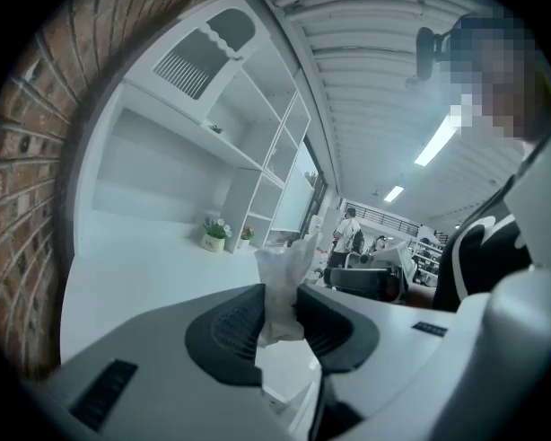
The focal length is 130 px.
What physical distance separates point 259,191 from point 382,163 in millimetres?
2865

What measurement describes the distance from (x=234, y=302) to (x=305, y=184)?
2935 mm

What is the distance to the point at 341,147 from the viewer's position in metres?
2.491

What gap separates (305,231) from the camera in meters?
3.535

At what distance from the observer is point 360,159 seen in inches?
100.86

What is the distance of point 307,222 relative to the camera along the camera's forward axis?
3.561 metres

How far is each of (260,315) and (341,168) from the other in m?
3.897

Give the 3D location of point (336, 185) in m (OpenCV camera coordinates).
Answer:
(1.939, -1.125, 4.055)

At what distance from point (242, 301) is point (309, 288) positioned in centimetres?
4.9

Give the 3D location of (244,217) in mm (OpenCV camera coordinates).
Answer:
(-174, -15, 750)

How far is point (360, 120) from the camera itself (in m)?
1.636

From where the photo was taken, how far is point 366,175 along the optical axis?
118.67 inches

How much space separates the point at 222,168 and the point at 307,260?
93.5 cm

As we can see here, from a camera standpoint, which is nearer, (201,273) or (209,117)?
(201,273)

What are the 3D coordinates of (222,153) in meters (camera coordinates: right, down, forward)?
(-0.279, -0.351, 0.639)

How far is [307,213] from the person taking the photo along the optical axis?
3.490 meters

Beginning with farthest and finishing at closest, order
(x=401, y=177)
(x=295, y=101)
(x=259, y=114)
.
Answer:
(x=401, y=177), (x=295, y=101), (x=259, y=114)

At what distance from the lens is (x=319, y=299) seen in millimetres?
78

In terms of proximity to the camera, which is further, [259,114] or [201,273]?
[259,114]

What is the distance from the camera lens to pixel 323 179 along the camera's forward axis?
3766mm

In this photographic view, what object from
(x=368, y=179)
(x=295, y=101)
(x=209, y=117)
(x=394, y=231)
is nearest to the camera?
(x=209, y=117)

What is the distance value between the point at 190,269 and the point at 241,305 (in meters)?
0.506
